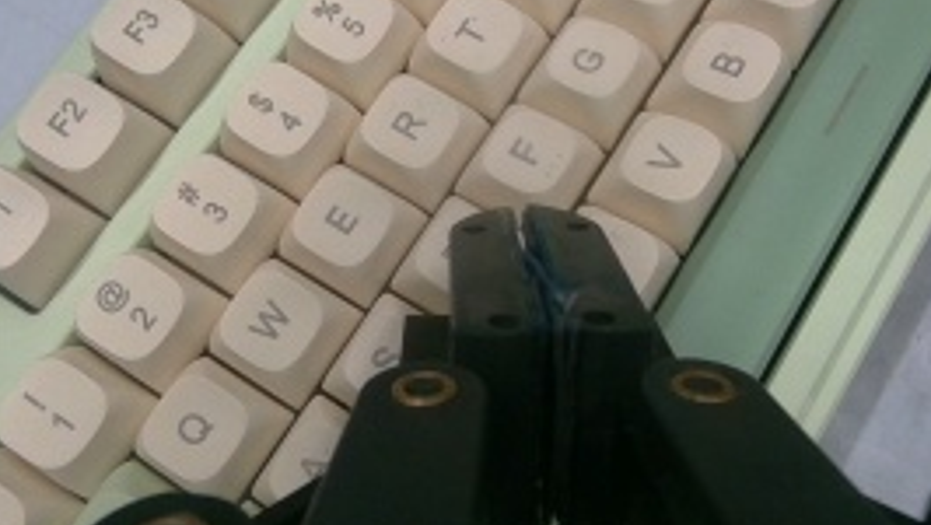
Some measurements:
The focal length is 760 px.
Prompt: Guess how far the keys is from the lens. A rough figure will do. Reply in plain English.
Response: Approximately 12 centimetres.

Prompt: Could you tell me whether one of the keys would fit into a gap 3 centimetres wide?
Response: yes

